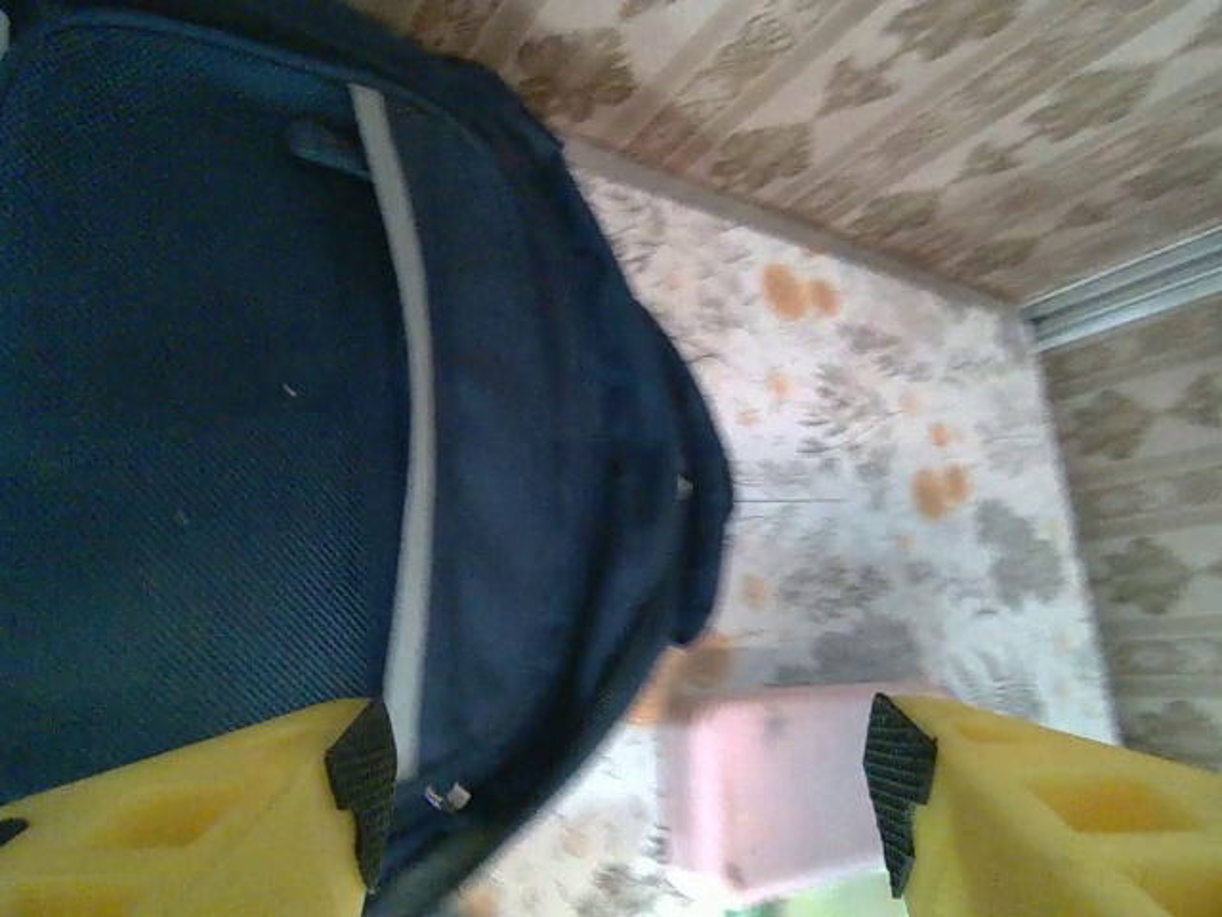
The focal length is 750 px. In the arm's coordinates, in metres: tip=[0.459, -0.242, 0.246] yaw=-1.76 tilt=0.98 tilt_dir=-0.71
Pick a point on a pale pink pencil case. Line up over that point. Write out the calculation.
Pale pink pencil case: pixel (770, 812)
Spot straight below the gripper: (257, 734)
Offset right in the image ≈ 0.219 m
Offset up in the image ≈ -0.036 m
Image right, in the arm's axes = (cos(yaw), sin(yaw)) = (cos(-1.76), sin(-1.76)) = (-0.188, -0.982)
Image up, in the arm's axes = (-sin(yaw), cos(yaw)) = (0.982, -0.188)
Move = offset right × image right + offset up × image up = 0.219 × (-0.188, -0.982) + (-0.036) × (0.982, -0.188) = (-0.077, -0.208) m
Goal = tip + move = (0.459, -0.242) + (-0.077, -0.208) = (0.382, -0.450) m
Distance to move = √((-0.077)² + (-0.208)²) = 0.222 m
Already lined up (within 0.02 m)? 0.222 ≥ 0.02, so no
